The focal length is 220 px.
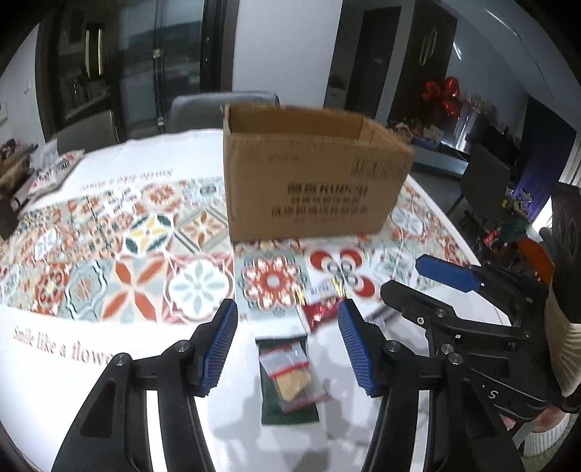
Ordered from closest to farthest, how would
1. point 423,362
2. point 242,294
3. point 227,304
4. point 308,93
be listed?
point 423,362 < point 227,304 < point 242,294 < point 308,93

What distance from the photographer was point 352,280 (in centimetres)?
28.3

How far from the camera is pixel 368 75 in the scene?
2.30 metres

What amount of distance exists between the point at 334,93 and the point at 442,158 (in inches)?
75.65

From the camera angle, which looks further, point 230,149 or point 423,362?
point 230,149

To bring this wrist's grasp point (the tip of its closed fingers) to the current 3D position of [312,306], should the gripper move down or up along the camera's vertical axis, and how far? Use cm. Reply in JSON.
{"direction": "down", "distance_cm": 3.0}

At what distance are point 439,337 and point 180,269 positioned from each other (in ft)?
0.91

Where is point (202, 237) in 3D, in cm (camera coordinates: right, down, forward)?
(-12.2, -1.4, 30.3)

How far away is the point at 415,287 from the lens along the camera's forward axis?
0.939ft

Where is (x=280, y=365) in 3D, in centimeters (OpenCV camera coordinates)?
(-0.7, 10.9, 18.5)

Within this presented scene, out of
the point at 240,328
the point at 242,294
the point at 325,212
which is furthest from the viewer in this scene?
the point at 325,212

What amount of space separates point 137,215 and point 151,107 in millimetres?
1378

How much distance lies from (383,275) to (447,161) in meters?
2.87

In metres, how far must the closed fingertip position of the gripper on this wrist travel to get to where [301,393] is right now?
0.10

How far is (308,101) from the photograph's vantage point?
4.048 feet

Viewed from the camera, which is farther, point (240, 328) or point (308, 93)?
point (308, 93)

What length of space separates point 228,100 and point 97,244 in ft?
1.91

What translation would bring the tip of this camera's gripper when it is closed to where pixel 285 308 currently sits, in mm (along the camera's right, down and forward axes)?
(-2, 35, 117)

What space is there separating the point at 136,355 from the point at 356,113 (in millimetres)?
3620

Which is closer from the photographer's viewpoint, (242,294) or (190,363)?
(190,363)

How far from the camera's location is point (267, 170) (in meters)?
0.22

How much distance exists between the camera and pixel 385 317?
0.762 ft

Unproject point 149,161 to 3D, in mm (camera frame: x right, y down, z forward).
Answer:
(-343, -214, 447)

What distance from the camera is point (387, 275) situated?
29.5 cm

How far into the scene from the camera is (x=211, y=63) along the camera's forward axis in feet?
3.18

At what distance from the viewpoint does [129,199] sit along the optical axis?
343 mm

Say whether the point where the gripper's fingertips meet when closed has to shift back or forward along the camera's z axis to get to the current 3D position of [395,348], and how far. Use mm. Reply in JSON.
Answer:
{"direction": "back", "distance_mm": 56}
